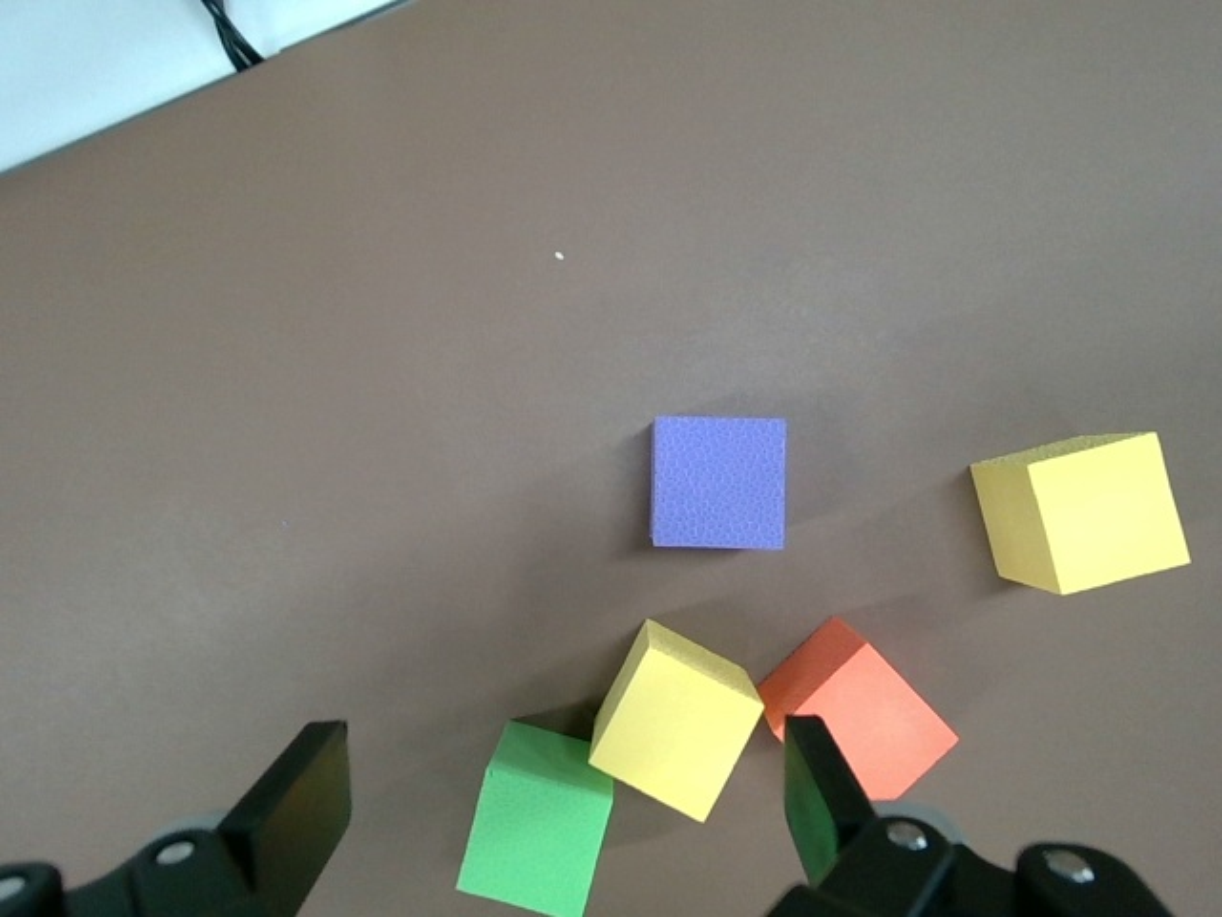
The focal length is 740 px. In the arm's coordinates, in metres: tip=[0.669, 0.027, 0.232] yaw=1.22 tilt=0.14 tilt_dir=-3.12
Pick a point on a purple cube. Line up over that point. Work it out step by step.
Purple cube: pixel (718, 467)
Going straight down, the gripper lands at: (614, 579)
Error right in the image: about 0.051 m
Error up in the image: about 0.059 m
Image right, in the arm's axes = (cos(yaw), sin(yaw)) = (cos(1.22), sin(1.22)) = (0.344, 0.939)
Image up, in the arm's axes = (-sin(yaw), cos(yaw)) = (-0.939, 0.344)
Move = error right * image right + error up * image up = 0.051 * (0.344, 0.939) + 0.059 * (-0.939, 0.344) = (-0.038, 0.068) m
New position = tip + move = (0.669, 0.027) + (-0.038, 0.068) = (0.631, 0.095) m
Length of the move = sqrt((-0.038)^2 + 0.068^2) = 0.078 m
Lined up already (within 0.02 m)? 0.078 >= 0.02, so no
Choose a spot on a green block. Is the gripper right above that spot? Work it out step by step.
Green block: pixel (545, 803)
Going straight down, the gripper lands at: (614, 579)
Error right in the image: about -0.031 m
Error up in the image: about -0.095 m
Image right, in the arm's axes = (cos(yaw), sin(yaw)) = (cos(1.22), sin(1.22)) = (0.344, 0.939)
Image up, in the arm's axes = (-sin(yaw), cos(yaw)) = (-0.939, 0.344)
Move = error right * image right + error up * image up = -0.031 * (0.344, 0.939) + (-0.095) * (-0.939, 0.344) = (0.079, -0.062) m
New position = tip + move = (0.669, 0.027) + (0.079, -0.062) = (0.748, -0.035) m
Length of the move = sqrt(0.079^2 + (-0.062)^2) = 0.100 m
Lined up (within 0.02 m)? 0.100 >= 0.02, so no
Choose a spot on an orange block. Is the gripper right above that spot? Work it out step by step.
Orange block: pixel (888, 734)
Going straight down, the gripper lands at: (614, 579)
Error right in the image: about 0.128 m
Error up in the image: about -0.065 m
Image right, in the arm's axes = (cos(yaw), sin(yaw)) = (cos(1.22), sin(1.22)) = (0.344, 0.939)
Image up, in the arm's axes = (-sin(yaw), cos(yaw)) = (-0.939, 0.344)
Move = error right * image right + error up * image up = 0.128 * (0.344, 0.939) + (-0.065) * (-0.939, 0.344) = (0.105, 0.098) m
New position = tip + move = (0.669, 0.027) + (0.105, 0.098) = (0.774, 0.125) m
Length of the move = sqrt(0.105^2 + 0.098^2) = 0.144 m
Lined up (within 0.02 m)? 0.144 >= 0.02, so no
